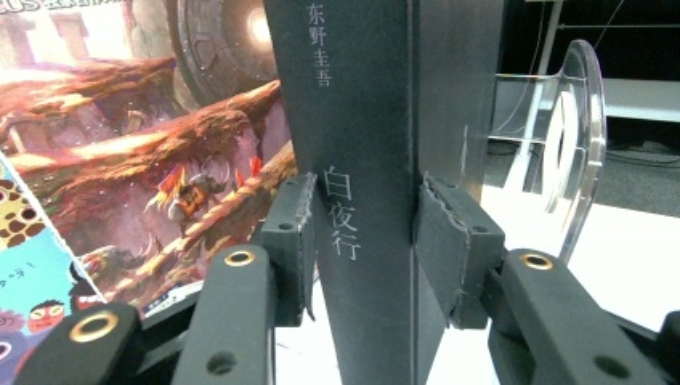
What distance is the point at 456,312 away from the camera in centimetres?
8.1

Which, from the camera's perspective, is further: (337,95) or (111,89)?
(111,89)

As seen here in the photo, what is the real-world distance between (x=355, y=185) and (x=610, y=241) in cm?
25.1

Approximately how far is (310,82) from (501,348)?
0.077 metres

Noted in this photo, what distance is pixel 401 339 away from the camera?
0.445ft

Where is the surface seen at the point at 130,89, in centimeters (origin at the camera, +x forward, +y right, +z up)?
(13.6, -8.2, 4.0)

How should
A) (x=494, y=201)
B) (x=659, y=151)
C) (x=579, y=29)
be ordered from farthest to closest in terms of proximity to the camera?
(x=659, y=151) → (x=579, y=29) → (x=494, y=201)

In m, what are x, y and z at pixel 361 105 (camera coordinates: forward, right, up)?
(0.089, 0.006, 0.022)

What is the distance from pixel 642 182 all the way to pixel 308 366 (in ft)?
6.088

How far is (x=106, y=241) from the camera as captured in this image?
0.137m

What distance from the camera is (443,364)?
0.185 meters

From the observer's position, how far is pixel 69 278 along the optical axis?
0.184 metres

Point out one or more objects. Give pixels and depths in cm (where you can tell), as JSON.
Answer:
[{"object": "curved plate", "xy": [578, 137]}, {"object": "brown fantasy cover", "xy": [159, 145], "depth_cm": 14.8}]

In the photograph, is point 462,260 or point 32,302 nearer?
point 462,260

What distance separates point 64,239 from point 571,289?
0.155 metres

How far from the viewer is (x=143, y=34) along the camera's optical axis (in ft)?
0.447

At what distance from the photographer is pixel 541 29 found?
1420mm

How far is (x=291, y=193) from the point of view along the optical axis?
0.313 feet
